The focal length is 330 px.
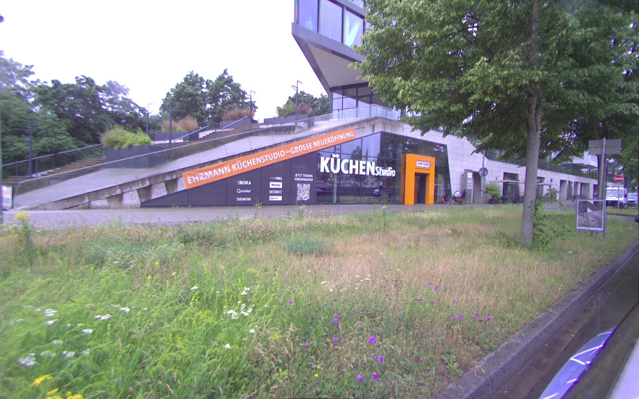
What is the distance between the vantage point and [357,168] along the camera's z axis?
23028mm

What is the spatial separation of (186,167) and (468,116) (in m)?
12.6

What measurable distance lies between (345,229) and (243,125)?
72.7 ft

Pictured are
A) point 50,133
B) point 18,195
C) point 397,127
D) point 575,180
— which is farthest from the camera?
point 575,180

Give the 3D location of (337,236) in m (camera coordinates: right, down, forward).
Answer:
(0.54, 0.94, 7.90)

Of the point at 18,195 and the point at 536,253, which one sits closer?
the point at 536,253

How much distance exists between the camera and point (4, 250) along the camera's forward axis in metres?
4.54

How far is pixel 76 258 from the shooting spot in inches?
182

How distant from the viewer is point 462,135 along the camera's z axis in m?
9.61

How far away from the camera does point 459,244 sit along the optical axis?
7.29 meters

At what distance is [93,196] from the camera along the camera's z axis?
45.7 feet

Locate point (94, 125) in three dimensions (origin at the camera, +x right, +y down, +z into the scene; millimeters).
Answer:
(-23930, -7292, 35749)

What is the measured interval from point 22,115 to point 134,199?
27544mm

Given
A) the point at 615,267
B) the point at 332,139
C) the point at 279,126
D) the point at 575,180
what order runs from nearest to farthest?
1. the point at 615,267
2. the point at 332,139
3. the point at 279,126
4. the point at 575,180

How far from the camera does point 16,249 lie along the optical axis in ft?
15.2

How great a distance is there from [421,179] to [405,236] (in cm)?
2223

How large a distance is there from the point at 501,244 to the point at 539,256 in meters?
1.06

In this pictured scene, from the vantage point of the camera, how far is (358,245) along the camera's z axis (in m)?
6.78

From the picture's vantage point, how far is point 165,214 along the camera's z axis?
12503 mm

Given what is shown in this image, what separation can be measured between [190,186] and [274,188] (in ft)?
15.7

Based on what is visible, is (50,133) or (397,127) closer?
(397,127)

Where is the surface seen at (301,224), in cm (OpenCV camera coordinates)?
(-39, 79, 936)
